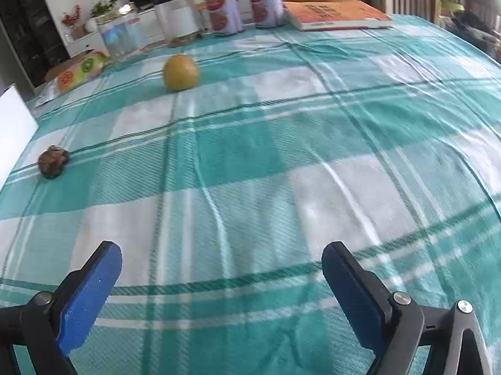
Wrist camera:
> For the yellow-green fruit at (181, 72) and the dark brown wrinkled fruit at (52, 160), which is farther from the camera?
The yellow-green fruit
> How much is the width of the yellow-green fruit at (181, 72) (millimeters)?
46 millimeters
